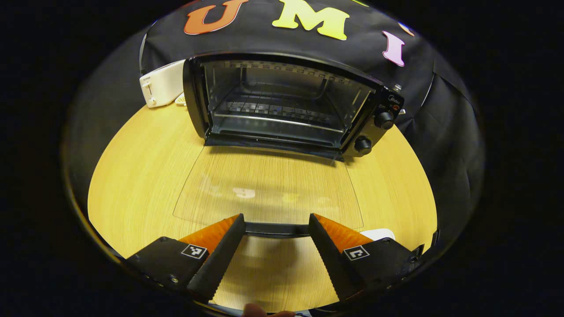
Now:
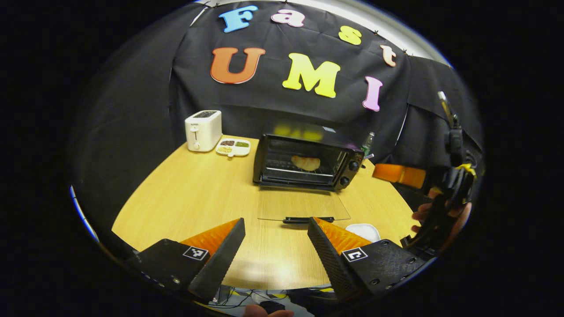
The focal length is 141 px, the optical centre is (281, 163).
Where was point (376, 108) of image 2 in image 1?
[400, 63]
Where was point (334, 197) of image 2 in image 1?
[341, 171]
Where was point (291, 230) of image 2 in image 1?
hidden
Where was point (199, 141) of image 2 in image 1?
[154, 95]
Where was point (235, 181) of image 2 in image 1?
[181, 140]
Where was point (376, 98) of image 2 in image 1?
[398, 53]
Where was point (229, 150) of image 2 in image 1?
hidden
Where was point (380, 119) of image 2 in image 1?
[404, 78]
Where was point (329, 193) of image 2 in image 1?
[333, 163]
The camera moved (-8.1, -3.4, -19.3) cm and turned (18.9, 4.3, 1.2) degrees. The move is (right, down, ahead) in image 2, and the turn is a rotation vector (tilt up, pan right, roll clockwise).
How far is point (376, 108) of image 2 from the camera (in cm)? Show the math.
Same point in image 1: (400, 63)
Lens distortion: too large to triangulate
Depth by eye ≈ 73.8 cm
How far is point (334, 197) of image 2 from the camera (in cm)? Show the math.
Same point in image 1: (341, 171)
Lens distortion: too large to triangulate
Depth by eye ≈ 42.7 cm
